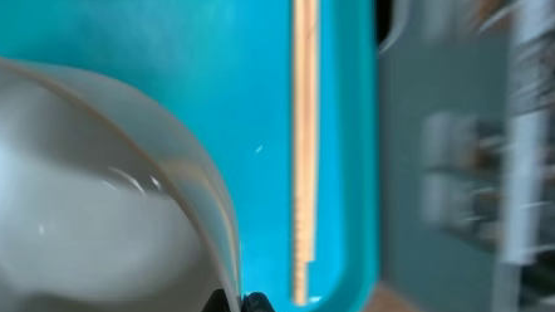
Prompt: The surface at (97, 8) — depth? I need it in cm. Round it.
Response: 20cm

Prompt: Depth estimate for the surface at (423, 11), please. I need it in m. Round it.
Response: 0.21m

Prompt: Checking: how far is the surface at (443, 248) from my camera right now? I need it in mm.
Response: 224mm

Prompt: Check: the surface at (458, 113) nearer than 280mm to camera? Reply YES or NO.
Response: YES

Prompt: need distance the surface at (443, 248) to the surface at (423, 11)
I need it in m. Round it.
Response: 0.12m

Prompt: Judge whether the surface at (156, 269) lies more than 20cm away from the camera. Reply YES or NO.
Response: NO

